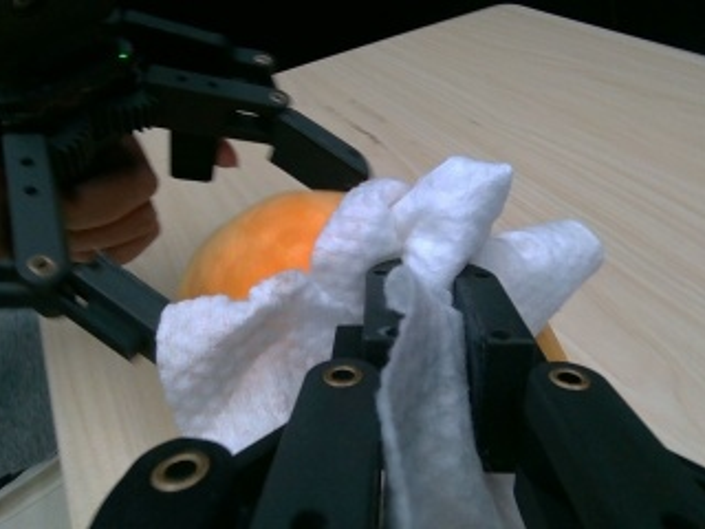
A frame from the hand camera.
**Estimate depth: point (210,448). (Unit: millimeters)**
Around 60 millimeters

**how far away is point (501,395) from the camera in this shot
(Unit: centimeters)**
Around 7.3 centimeters

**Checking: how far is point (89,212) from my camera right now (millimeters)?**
Around 177 millimeters

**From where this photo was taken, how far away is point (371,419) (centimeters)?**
Around 6.1 centimeters

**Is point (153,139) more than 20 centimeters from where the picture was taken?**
Yes

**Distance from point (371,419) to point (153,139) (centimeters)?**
Around 44.4 centimeters

